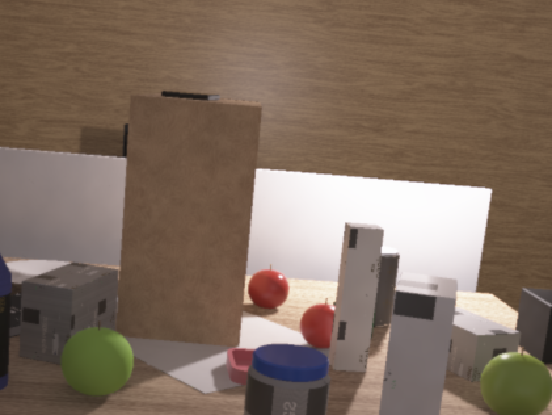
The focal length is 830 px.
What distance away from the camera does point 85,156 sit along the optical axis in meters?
1.639

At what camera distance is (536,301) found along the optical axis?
1.249m

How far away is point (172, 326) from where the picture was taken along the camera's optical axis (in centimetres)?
113.2

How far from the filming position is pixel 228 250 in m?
1.119

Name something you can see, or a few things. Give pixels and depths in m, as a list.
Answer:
- box [64, 307]: 0.985 m

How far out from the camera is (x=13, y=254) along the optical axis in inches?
65.06

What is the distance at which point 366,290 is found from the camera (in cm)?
107.3

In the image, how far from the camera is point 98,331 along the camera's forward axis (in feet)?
2.978

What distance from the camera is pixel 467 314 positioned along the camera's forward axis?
1194 millimetres

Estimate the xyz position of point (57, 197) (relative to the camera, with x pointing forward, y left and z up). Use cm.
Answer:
(164.5, 43.9, 2.0)
